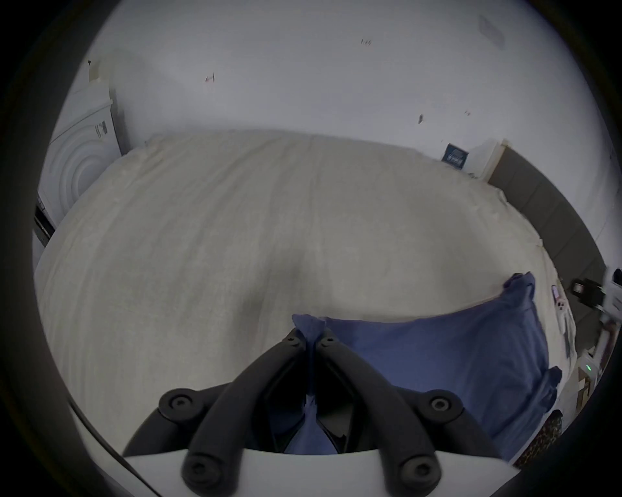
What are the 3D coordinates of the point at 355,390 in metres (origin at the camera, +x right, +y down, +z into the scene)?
(0.016, 0.052, 0.054)

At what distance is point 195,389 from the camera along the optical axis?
4.83 inches

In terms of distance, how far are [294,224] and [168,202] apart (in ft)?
0.86

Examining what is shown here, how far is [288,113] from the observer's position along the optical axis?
2.164 ft

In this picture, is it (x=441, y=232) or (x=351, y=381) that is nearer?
(x=351, y=381)

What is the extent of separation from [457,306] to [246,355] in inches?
11.68

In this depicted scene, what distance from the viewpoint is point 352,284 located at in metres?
0.22

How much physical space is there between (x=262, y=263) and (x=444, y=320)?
0.25 metres

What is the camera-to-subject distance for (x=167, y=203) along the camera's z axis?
0.28m

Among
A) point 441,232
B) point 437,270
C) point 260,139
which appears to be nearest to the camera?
point 437,270

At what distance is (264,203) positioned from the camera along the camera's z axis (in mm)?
301

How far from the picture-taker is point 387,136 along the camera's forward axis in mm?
722

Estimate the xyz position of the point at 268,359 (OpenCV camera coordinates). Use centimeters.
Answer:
(-2.0, 5.0, 7.3)

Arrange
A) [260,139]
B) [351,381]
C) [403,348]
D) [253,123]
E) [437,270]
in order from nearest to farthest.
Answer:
[351,381] < [403,348] < [437,270] < [260,139] < [253,123]

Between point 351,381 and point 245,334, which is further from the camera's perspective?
point 245,334

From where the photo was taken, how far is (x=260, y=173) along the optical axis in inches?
14.49

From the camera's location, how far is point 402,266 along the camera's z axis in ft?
0.82

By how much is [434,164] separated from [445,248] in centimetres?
61.3

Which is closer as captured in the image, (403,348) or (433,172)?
(403,348)

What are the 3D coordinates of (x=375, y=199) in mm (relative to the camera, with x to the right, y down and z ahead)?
(131, -101, 353)

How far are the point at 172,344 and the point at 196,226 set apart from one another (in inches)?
7.05

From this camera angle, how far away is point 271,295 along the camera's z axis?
0.659 ft

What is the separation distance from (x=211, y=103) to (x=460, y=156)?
1330 mm
